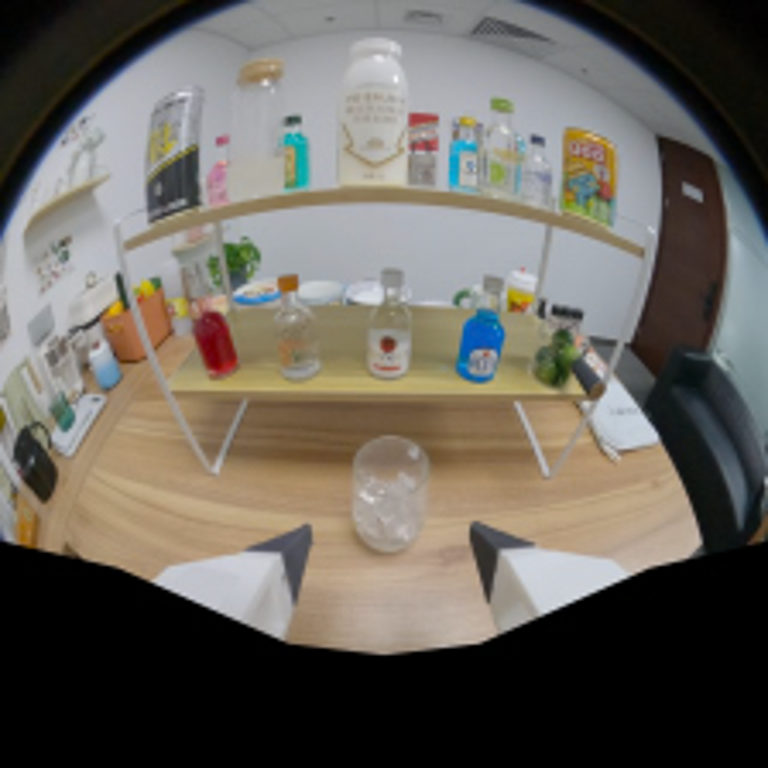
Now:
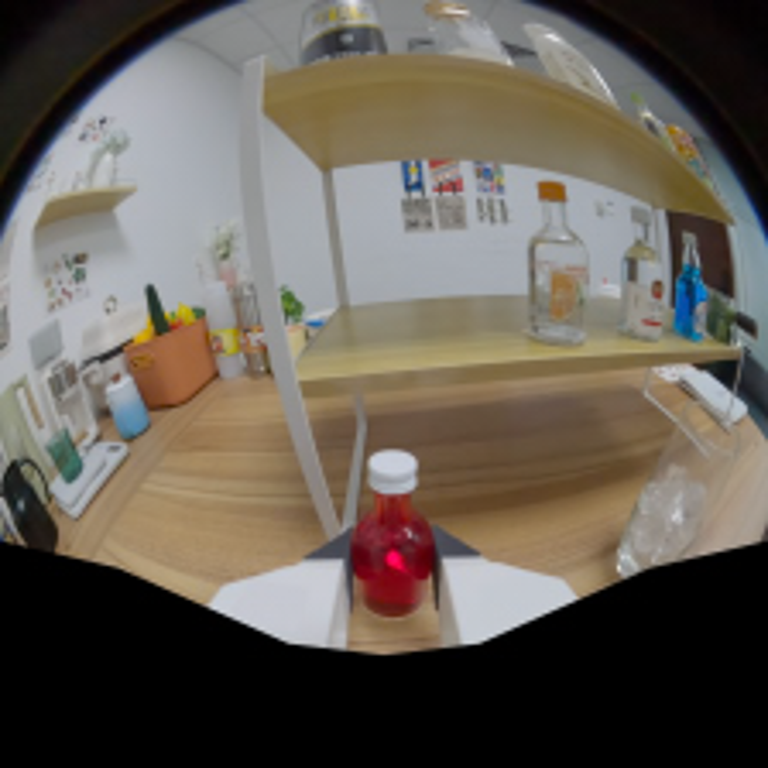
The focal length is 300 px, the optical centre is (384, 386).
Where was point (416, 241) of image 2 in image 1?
hidden
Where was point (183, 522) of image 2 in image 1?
[138, 451]
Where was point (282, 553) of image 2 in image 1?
[186, 470]
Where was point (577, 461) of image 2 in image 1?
hidden
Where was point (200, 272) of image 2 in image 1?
hidden
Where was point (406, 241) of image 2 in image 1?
hidden
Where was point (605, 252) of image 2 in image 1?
hidden
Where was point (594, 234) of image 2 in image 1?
hidden
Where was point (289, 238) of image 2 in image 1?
hidden
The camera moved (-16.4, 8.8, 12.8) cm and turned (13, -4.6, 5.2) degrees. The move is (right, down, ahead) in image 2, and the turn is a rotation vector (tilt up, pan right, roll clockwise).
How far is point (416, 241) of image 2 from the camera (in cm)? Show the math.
In image 1: hidden, so can't triangulate
Depth by eye ≈ 173.6 cm
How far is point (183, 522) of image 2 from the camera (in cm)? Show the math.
In image 1: (138, 451)
Lens distortion: too large to triangulate
Depth by eye ≈ 24.2 cm
